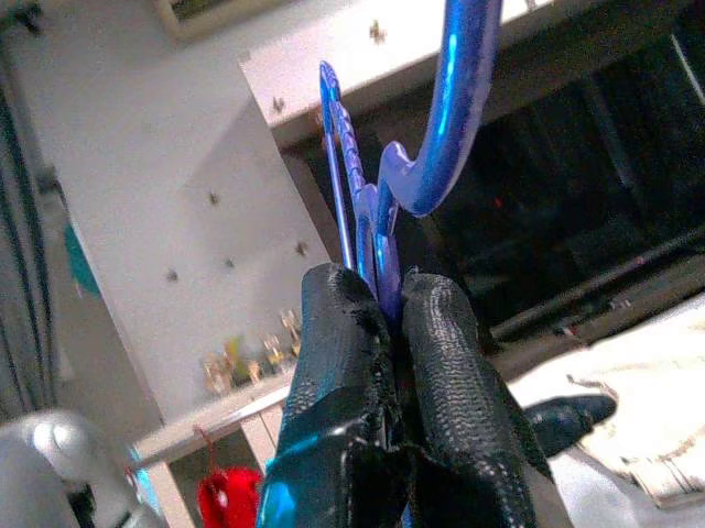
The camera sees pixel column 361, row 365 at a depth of 63 millimeters.
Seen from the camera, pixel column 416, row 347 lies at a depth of 72 millimeters.
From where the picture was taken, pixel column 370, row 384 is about 61 millimeters away.
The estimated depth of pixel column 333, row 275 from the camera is 83 millimeters.
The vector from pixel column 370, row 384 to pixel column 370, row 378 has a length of 1 millimeter.
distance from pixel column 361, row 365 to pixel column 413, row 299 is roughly 22 millimeters
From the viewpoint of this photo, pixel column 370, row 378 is 61 millimeters away.
